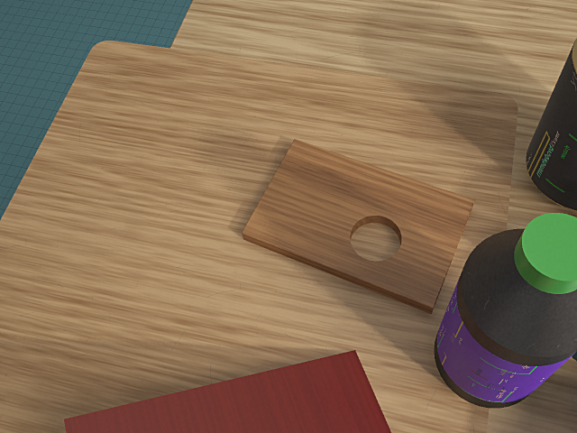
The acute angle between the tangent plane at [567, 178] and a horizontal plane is 90°.
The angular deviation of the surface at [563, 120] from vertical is 0°.
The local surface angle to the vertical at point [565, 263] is 90°.
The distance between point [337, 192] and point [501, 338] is 178 mm.
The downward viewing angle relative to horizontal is 60°.
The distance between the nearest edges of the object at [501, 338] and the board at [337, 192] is 9 mm.
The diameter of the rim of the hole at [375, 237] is 33 mm.
